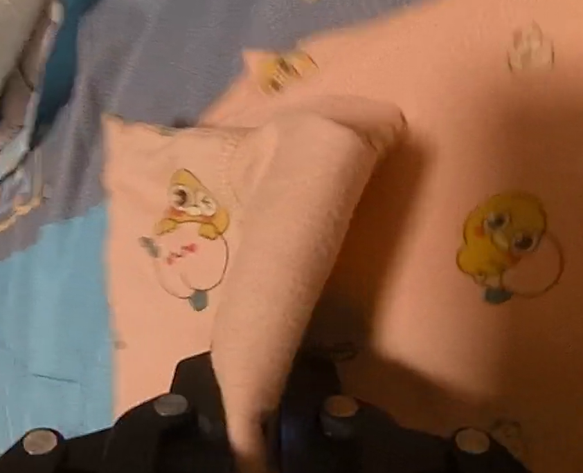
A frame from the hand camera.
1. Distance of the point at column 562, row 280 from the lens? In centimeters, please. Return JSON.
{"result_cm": 7.7}
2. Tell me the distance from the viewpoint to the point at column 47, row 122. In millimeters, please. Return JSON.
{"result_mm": 382}
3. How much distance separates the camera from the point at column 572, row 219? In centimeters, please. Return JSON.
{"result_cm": 7.8}
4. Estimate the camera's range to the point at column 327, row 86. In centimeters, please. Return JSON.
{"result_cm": 13.3}
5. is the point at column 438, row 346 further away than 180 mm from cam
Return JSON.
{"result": false}
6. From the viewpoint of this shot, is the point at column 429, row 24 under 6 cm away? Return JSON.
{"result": false}
